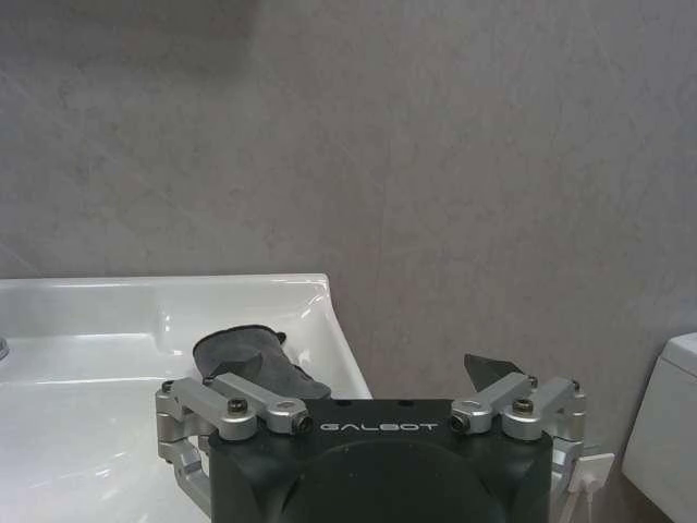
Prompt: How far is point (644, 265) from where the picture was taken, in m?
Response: 0.753 m

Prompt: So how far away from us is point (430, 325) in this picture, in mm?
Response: 692 mm

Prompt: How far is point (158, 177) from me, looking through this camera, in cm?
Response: 51.9 cm

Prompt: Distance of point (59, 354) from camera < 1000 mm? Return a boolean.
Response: true

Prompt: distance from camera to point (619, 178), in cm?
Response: 68.0 cm

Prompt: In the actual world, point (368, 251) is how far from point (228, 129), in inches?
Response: 9.9 in

